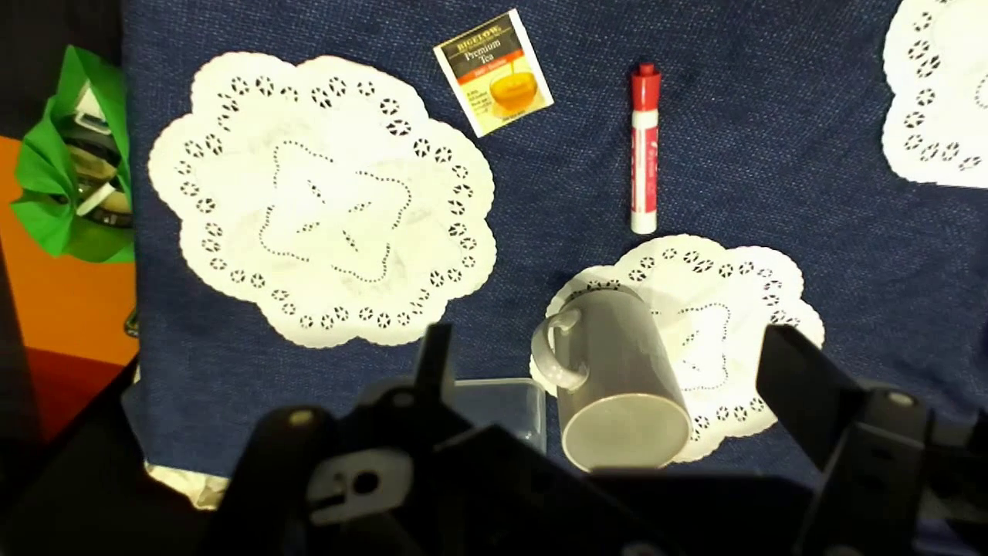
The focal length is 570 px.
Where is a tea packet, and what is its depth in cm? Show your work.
Position in the image: (499, 72)
Edge pixels: (455, 92), (535, 55)
Size in pixels = sqrt((535 - 455)^2 + (92 - 55)^2) = 88 px
True size: about 5.5 cm
Depth = focal length * true size / size in pixels = 570 * 5.5 / 88 = 35.6 cm
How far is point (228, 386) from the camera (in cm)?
52.4
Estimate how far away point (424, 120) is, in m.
0.368
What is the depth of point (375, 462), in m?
0.111
